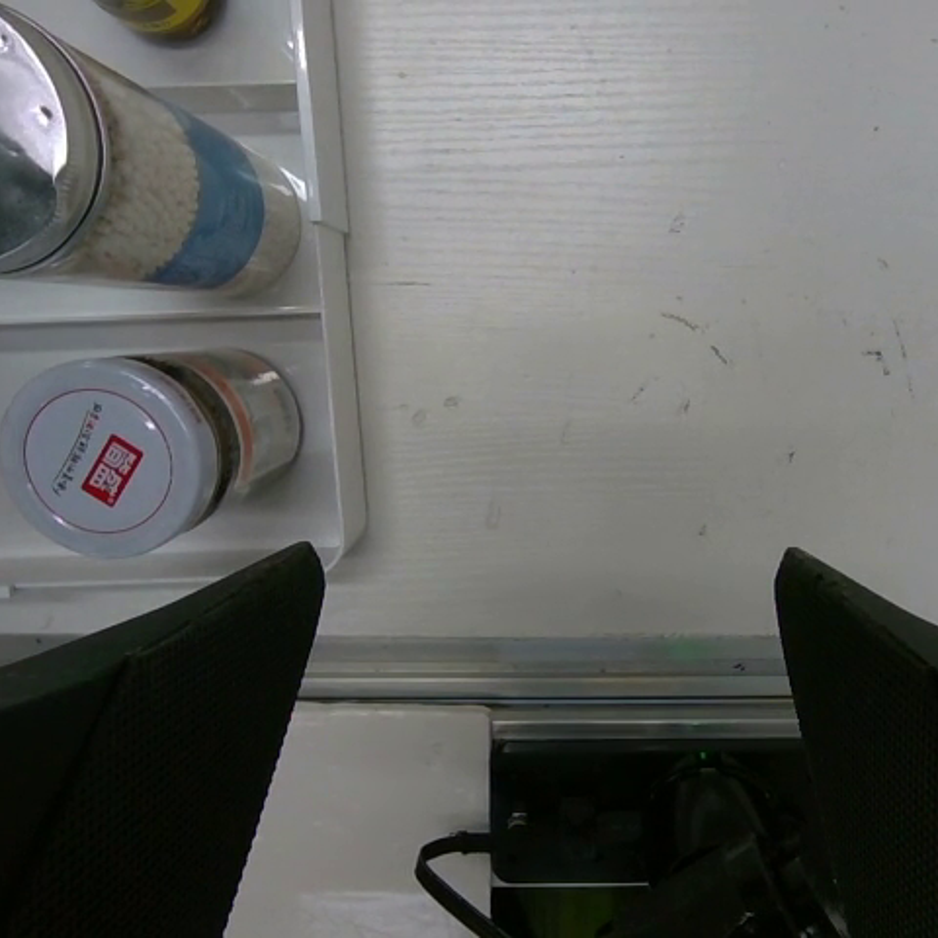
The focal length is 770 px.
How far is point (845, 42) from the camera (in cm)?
30.1
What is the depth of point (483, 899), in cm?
36.9
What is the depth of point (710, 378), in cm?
32.6
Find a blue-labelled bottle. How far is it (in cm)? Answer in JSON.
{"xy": [139, 176], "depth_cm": 18.8}
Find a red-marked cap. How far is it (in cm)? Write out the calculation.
Position in the image: (110, 460)
Edge pixels: (16, 501), (200, 409)
Size in the image = √((200 - 16)² + (501 - 409)²) = 206 px
Actual size ≈ 6.2 cm
Depth = focal length × actual size / size in the image = 770 × 6.2 / 206 = 23.2 cm
